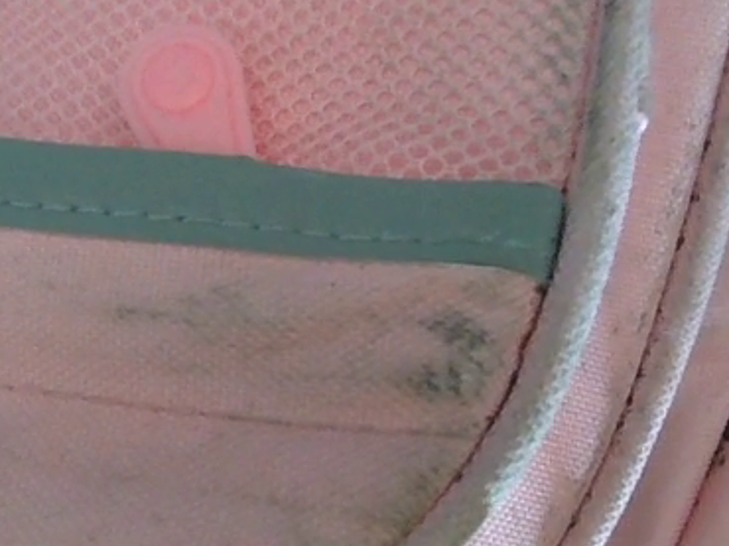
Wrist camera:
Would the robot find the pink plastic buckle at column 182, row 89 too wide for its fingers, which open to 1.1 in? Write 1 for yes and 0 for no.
0
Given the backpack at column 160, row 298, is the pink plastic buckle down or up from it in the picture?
up
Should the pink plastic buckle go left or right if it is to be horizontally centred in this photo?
right
